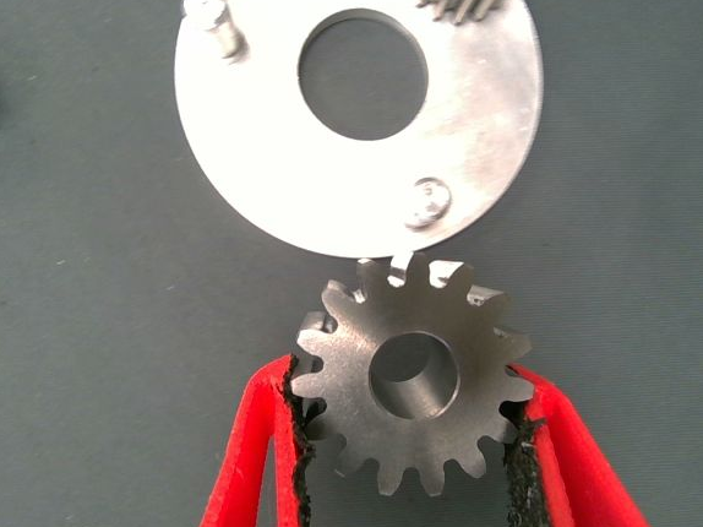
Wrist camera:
[INFO] the disc at (262, 147) camera depth: 16.8 cm.
[INFO] depth of pixel (92, 384): 16.8 cm.
[INFO] Distance (the disc at (262, 147), pixel (693, 380)): 18.8 cm.
[INFO] pixel (369, 70) depth estimate: 17.6 cm.
[INFO] pixel (273, 224) to pixel (126, 106) dist: 6.8 cm.
